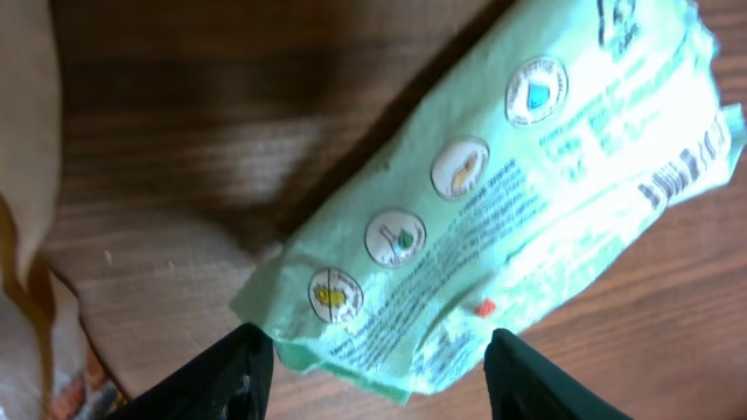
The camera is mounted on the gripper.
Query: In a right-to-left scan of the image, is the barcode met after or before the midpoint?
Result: Before.
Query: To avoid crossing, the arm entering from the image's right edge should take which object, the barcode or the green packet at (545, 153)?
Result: The barcode.
